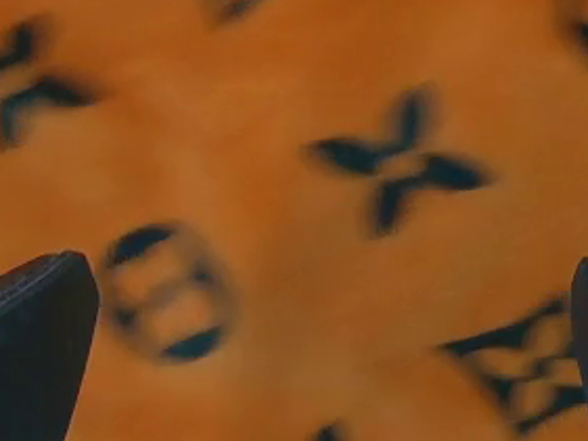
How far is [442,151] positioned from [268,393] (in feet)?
0.365

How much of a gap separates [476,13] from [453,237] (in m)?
0.080

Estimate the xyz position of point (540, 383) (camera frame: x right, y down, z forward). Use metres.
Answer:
(0.090, 0.060, 0.296)

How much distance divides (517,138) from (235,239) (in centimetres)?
10.9

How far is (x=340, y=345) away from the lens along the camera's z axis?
1.004ft

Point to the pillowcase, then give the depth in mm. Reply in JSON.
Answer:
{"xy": [304, 28], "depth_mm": 293}

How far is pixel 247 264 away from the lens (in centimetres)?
30.7

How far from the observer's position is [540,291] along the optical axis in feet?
0.955

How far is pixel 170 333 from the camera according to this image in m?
0.313

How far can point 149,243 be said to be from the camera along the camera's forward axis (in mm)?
310

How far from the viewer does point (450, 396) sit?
302 millimetres

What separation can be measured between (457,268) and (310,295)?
0.055 meters

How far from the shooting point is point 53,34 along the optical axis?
30.6cm

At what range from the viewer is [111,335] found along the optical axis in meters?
0.316

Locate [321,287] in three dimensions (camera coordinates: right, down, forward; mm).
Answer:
(10, 24, 304)
